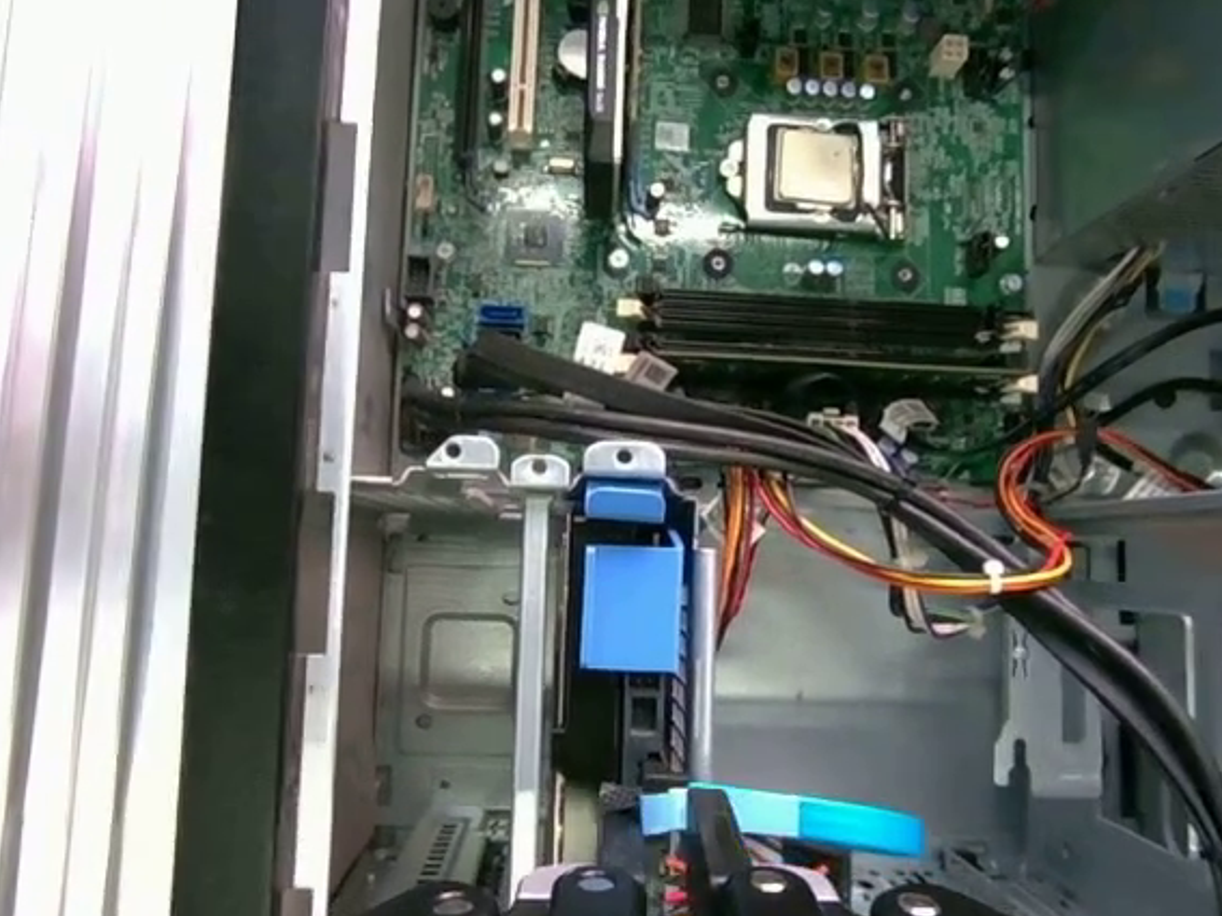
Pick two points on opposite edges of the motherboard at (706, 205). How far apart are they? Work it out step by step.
Real size: about 24.6 cm
Edge pixels: (410, 205), (1026, 205)
Apparent size = 1026 - 410 = 616 px
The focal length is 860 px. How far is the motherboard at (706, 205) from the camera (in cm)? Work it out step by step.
Depth = focal length * real size / apparent size = 860 * 24.6 / 616 = 34.3 cm
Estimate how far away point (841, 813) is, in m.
0.170
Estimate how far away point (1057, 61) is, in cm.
33.7
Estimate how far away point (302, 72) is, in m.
0.168
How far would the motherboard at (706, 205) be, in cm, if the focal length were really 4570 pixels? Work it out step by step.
Depth = focal length * real size / apparent size = 4570 * 24.6 / 616 = 182.5 cm
